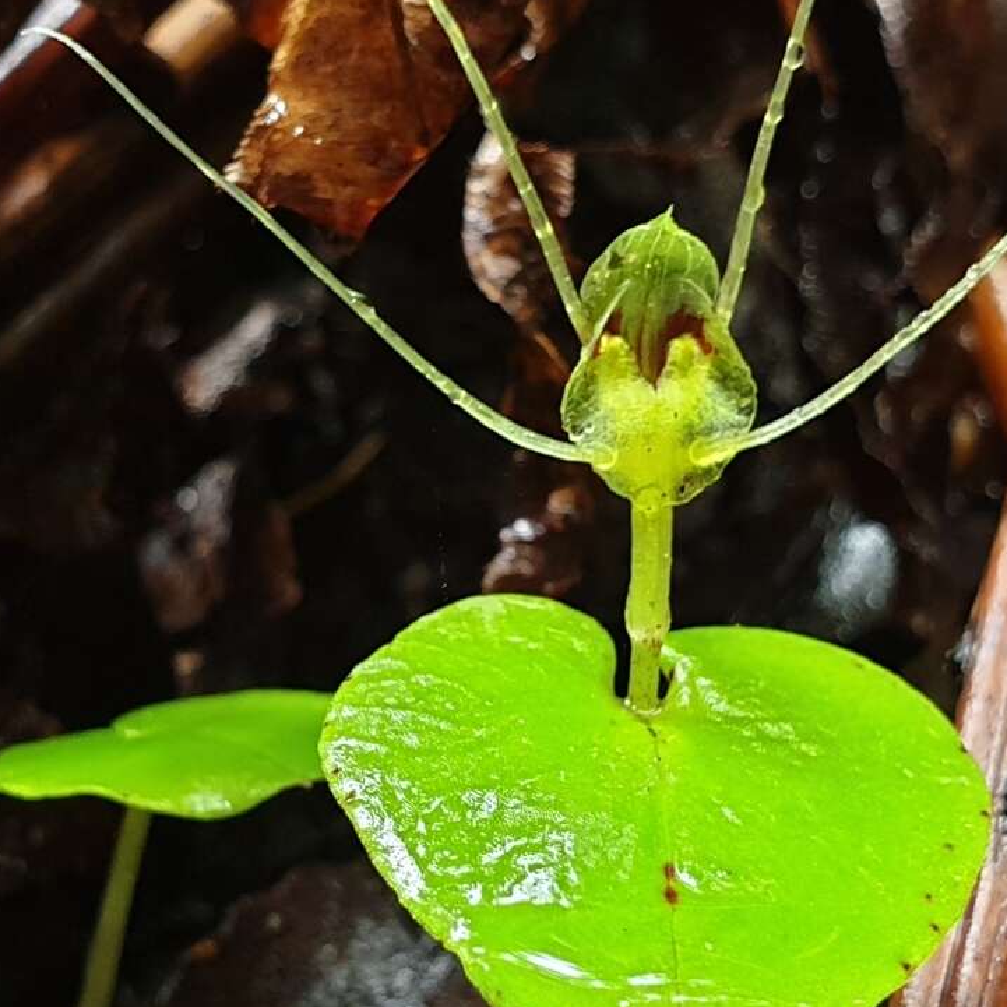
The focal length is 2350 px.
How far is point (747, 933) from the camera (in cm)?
7.8
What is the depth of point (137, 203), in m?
0.130
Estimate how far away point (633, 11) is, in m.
0.140
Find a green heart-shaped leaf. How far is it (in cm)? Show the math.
Location: (662, 827)
Opposite edges: (324, 746), (965, 895)
Span in pixels = √((965 - 324)² + (895 - 746)²) = 658 px
Physical span ≈ 2.3 cm
Depth = focal length · physical span / span in pixels = 2350 · 2.3 / 658 = 8.2 cm
